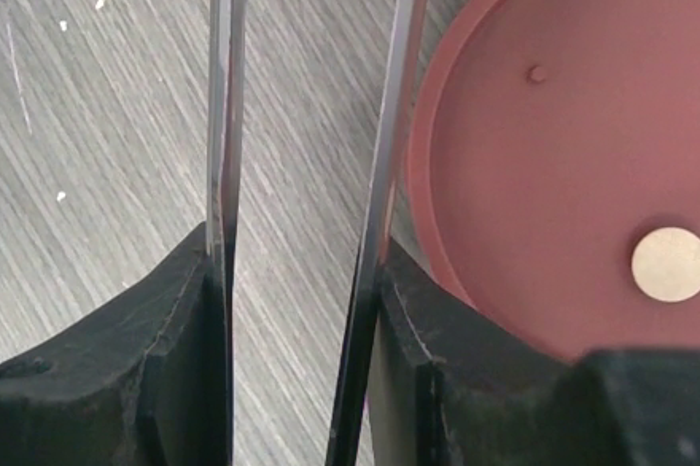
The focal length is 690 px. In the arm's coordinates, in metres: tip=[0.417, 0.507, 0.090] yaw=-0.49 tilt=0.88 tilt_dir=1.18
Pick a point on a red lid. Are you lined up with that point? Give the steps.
Red lid: at (696, 121)
Going straight down, the gripper lands at: (321, 218)
Offset right in the picture ≈ 0.108 m
Offset up in the picture ≈ 0.028 m
Picture right, in the arm's axes = (cos(yaw), sin(yaw)) = (cos(-0.49), sin(-0.49)) = (0.882, -0.471)
Picture up, in the arm's axes = (-sin(yaw), cos(yaw)) = (0.471, 0.882)
Move = offset right × picture right + offset up × picture up = 0.108 × (0.882, -0.471) + 0.028 × (0.471, 0.882) = (0.108, -0.026) m
Goal = tip + move = (0.417, 0.507) + (0.108, -0.026) = (0.525, 0.481) m
Length of the move = √(0.108² + (-0.026)²) = 0.111 m
Lined up (within 0.02 m)? 0.111 ≥ 0.02, so no
